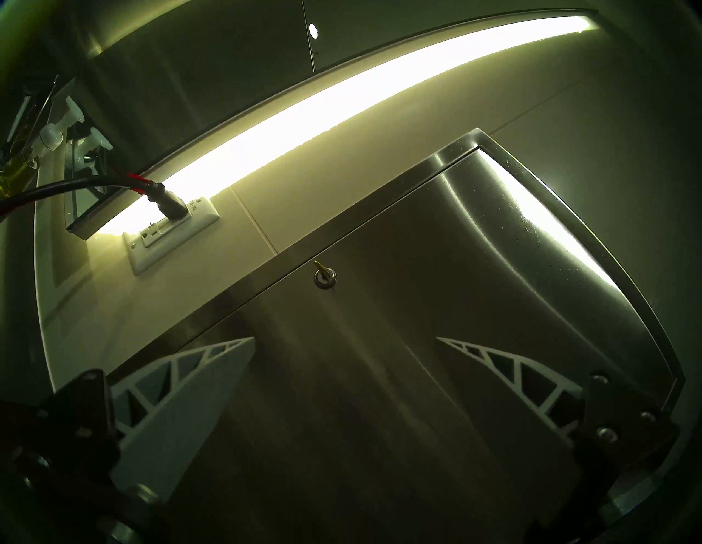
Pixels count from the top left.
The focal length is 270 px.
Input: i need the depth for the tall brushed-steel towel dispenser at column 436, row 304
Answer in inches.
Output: 9.8
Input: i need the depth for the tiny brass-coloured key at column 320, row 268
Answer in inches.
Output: 10.4
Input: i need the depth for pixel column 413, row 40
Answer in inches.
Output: 13.3
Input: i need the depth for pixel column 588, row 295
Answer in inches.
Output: 9.5
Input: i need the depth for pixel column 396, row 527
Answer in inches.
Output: 7.3
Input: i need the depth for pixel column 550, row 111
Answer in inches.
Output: 13.5
